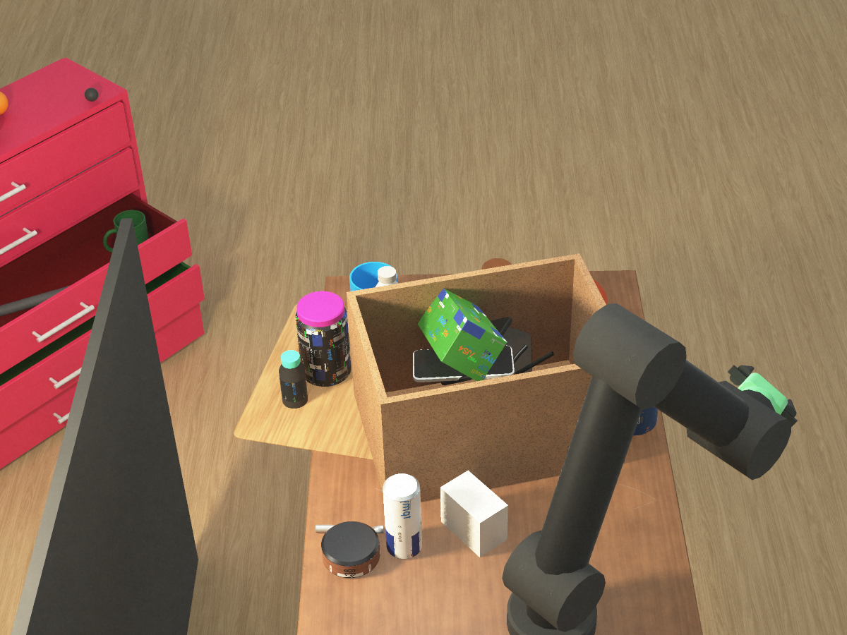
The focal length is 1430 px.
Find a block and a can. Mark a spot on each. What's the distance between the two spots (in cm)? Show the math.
Block: pixel (473, 513), depth ≈ 206.8 cm
Can: pixel (350, 549), depth ≈ 207.5 cm
Difference in the image plane ≈ 18.7 cm
Depth difference = 207.5 - 206.8 = 0.7 cm
Distance = √(difference in the image plane² + depth difference²) = √(18.7² + 0.7²) = 18.7 cm
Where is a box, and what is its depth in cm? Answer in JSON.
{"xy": [461, 335], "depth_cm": 208.4}
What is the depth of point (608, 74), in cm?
465.9
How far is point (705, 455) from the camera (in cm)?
335.1
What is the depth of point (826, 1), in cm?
499.8
